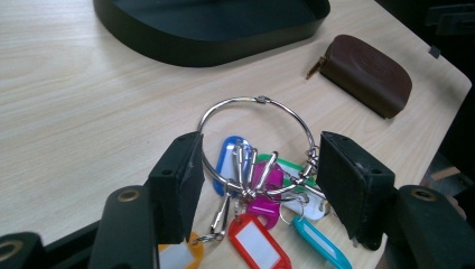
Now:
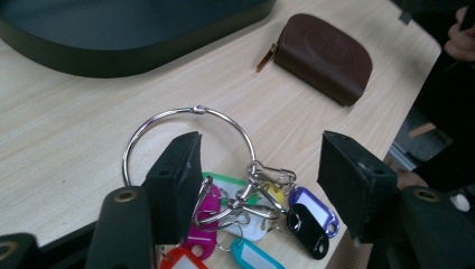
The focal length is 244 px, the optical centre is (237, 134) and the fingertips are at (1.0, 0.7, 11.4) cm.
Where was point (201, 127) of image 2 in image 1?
[260, 116]
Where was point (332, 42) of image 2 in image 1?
[374, 59]
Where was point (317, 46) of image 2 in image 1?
[362, 61]
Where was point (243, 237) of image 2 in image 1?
[304, 214]
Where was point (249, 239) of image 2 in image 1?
[308, 217]
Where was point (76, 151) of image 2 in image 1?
[158, 120]
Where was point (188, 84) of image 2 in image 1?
[249, 80]
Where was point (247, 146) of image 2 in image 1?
[306, 134]
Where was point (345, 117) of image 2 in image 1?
[387, 128]
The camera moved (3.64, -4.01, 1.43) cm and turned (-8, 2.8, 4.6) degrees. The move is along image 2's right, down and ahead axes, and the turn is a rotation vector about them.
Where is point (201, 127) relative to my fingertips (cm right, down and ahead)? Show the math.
Match in image 1: (260, 116)
Lens distortion: small
Corrected for the turn = (260, 116) rotated by (8, -2.8, -4.6) degrees = (245, 80)
Shift in y = 80 − 127 = -47 px
Pixels from centre = 80 − 134 = -54 px
Depth = (focal length × move down − pixels from centre × move ahead) / shift = (244 × (-4.01) − (-54) × 1.43) / (-47) = (-978.44 − (-77.22)) / (-47) = -901.22 / (-47) = 19.2 cm
Right of the camera = (x − centre x) × depth / focal length = (201 − 237) × 19.2 / 244 = -2.8 cm
Down from the camera = (y − centre y) × depth / focal length = (127 − 134) × 19.2 / 244 = -0.6 cm
From the fingertips = (right, down, depth) − fingertips = (-2.8, -0.6, 19.2) − (1.0, 0.7, 11.4) = (-3.8, -1.3, 7.8) cm
Would the fingertips close on that exact spot? no
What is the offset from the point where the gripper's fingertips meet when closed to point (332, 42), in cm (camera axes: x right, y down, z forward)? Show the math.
Match in image 1: (374, 59)
Lens distortion: small
Corrected for the turn = (374, 59) rotated by (8, -2.8, -4.6) degrees = (358, 11)
Shift in y = 11 − 42 = -31 px
Pixels from centre = 11 − 134 = -123 px
Depth = (focal length × move down − pixels from centre × move ahead) / shift = (244 × (-4.01) − (-123) × 1.43) / (-31) = (-978.44 − (-175.89)) / (-31) = -802.55 / (-31) = 25.9 cm
Right of the camera = (x − centre x) × depth / focal length = (332 − 237) × 25.9 / 244 = 10.1 cm
Down from the camera = (y − centre y) × depth / focal length = (42 − 134) × 25.9 / 244 = -9.8 cm
From the fingertips = (right, down, depth) − fingertips = (10.1, -9.8, 25.9) − (1.0, 0.7, 11.4) = (9.1, -10.5, 14.5) cm
Would the fingertips close on that exact spot? no
